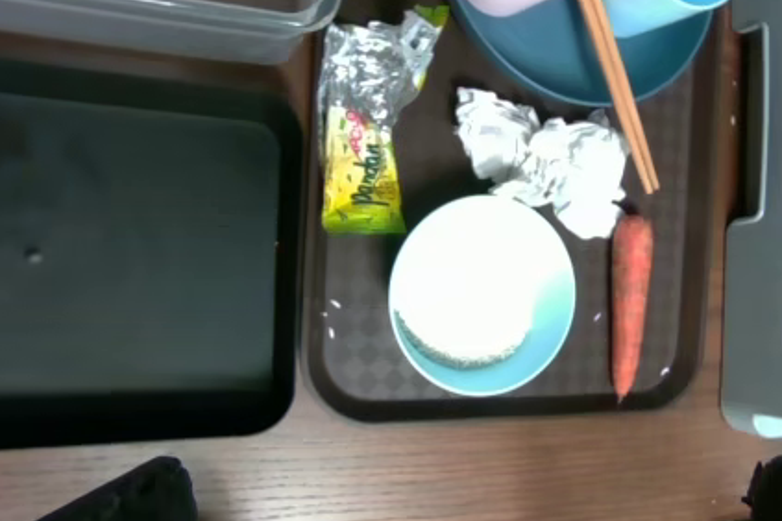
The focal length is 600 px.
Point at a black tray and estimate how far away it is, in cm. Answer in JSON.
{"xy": [89, 209], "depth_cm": 32.2}
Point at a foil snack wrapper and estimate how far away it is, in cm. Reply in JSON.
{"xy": [378, 54], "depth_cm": 36.3}
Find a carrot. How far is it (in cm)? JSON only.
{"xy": [633, 246], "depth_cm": 42.1}
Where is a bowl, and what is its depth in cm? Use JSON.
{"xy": [485, 244], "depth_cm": 39.7}
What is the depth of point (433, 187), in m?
0.39
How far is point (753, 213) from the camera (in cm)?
46.6
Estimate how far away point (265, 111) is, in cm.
35.3
